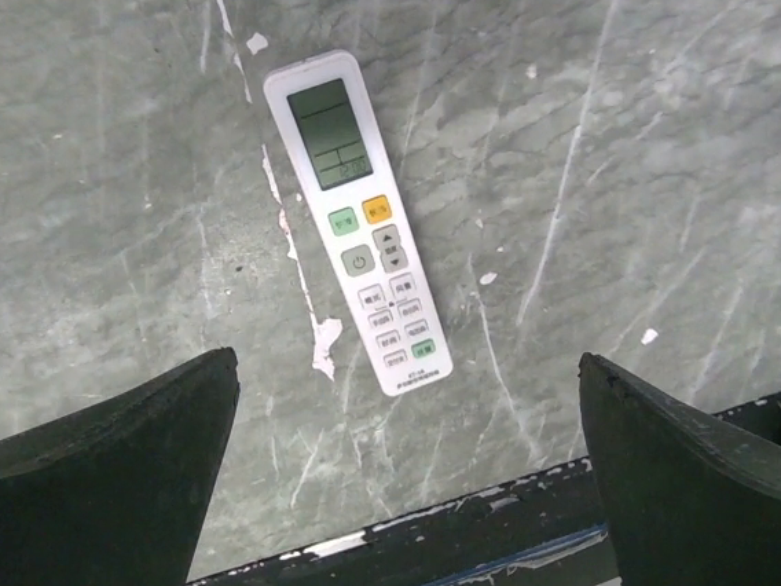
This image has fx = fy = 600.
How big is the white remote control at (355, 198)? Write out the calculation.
True size ≈ 14.8 cm
Endpoints: (305, 61), (423, 385)
Size in pixels = √((423 − 305)² + (385 − 61)²) = 345 px
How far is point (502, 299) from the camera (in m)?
0.293
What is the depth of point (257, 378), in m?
0.279
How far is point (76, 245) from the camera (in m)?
0.233
